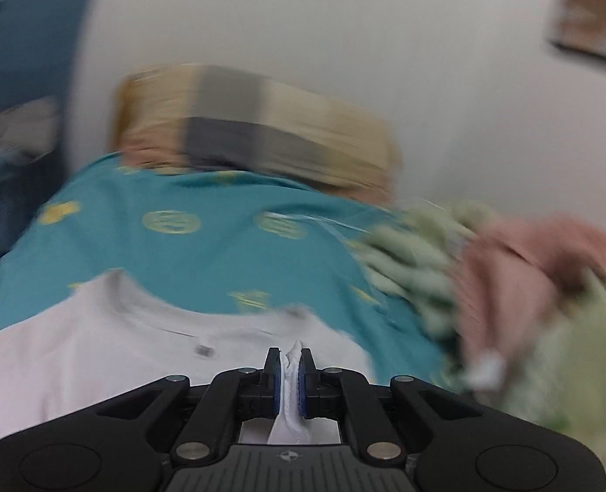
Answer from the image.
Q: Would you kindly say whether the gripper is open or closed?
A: Nearly closed, pinching white fabric.
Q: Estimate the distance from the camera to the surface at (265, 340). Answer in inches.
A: 10.2 inches
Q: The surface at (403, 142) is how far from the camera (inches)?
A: 41.7 inches
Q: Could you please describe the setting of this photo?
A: A bedroom, with a bed against a wall.
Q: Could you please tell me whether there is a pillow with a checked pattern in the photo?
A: Yes, there is.
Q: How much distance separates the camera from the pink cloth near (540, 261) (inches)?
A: 13.3 inches
